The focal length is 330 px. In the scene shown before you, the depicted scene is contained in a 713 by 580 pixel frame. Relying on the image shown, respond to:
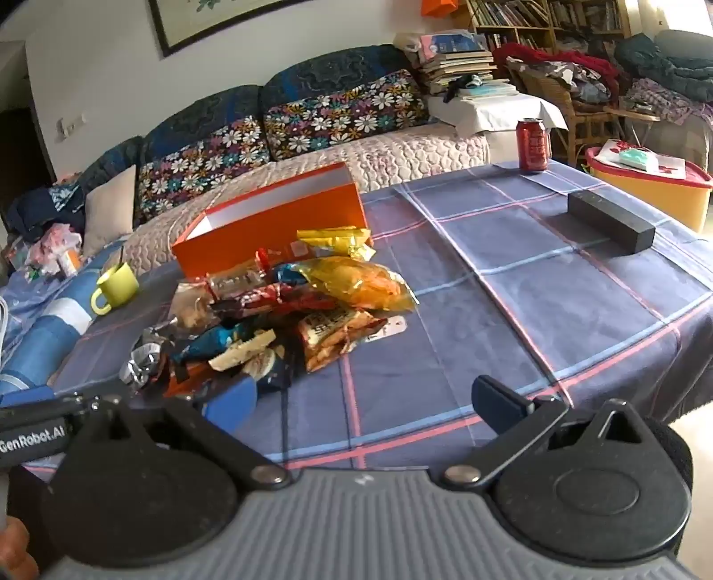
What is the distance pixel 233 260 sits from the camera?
0.456 meters

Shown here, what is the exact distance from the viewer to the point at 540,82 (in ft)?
3.835

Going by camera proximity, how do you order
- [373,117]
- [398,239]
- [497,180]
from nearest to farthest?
[398,239] < [497,180] < [373,117]

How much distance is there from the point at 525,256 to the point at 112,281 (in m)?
0.762

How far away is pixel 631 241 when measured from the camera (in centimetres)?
32.3

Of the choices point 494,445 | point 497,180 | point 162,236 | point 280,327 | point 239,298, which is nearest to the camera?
point 494,445

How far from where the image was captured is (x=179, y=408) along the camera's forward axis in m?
0.079

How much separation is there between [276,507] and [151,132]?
6.848ft

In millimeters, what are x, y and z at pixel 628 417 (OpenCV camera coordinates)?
(72, 33, 66)

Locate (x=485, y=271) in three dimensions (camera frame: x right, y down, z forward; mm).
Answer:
(137, -28, 367)

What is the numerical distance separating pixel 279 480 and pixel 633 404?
0.874ft

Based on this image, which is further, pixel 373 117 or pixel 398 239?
pixel 373 117

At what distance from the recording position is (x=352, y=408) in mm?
264

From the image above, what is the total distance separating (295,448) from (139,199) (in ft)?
5.540

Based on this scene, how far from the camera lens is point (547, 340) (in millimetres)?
267

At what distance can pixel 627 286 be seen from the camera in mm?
287

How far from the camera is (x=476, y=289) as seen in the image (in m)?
0.347

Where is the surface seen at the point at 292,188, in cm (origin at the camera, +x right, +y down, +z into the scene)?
(-13.3, -19.6, 57.0)

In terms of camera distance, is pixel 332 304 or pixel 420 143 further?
pixel 420 143

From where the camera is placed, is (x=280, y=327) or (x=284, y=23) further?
(x=284, y=23)

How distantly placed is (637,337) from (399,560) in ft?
1.045

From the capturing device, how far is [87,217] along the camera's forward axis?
1.320 metres

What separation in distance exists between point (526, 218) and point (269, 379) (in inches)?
16.44
